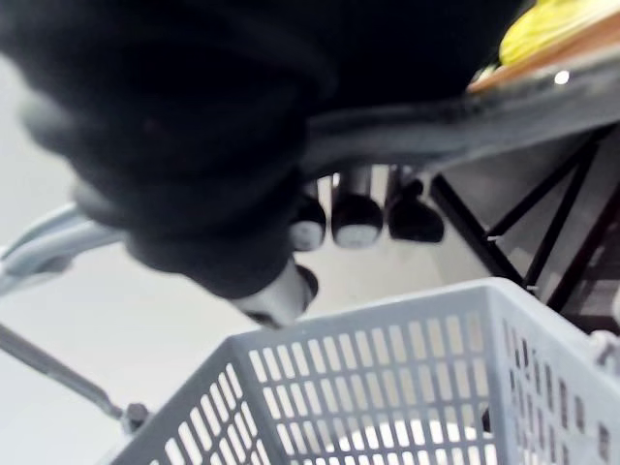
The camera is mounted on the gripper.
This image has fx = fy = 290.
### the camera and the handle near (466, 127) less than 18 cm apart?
Yes.

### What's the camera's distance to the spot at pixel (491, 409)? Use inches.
Close to 9.3 in.

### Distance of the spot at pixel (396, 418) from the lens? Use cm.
About 26.7 cm from the camera.

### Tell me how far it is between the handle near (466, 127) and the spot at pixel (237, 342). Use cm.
Around 25.5 cm, point to point.

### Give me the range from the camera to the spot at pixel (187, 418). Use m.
0.225 m, roughly.

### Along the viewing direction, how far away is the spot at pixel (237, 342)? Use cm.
27.4 cm, roughly.

